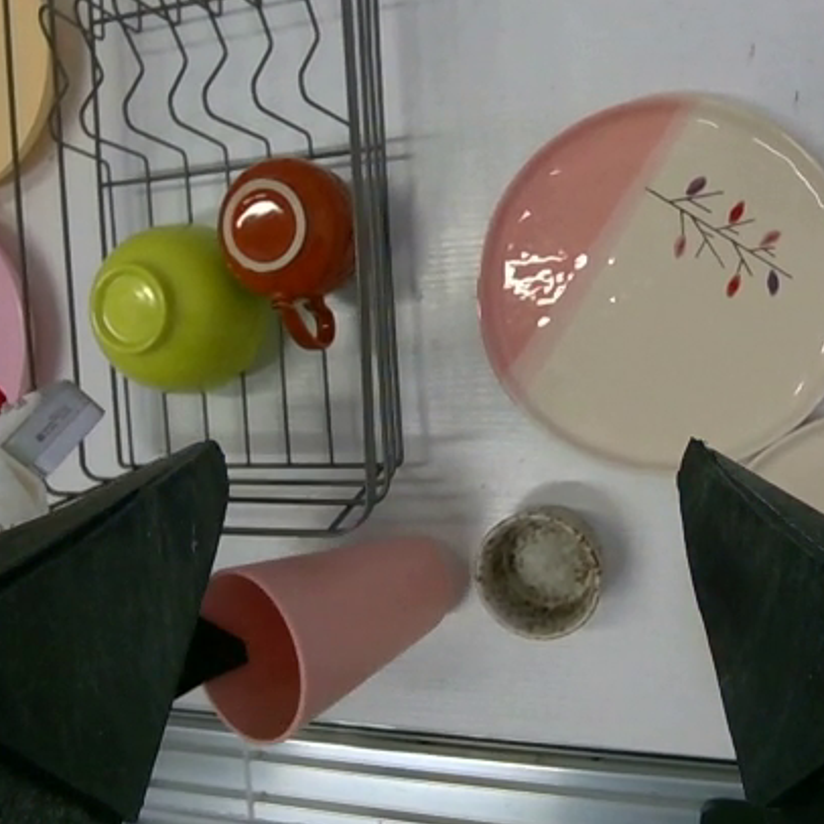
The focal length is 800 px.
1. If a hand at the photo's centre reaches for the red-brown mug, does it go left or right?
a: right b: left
b
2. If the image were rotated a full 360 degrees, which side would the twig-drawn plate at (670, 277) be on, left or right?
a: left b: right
b
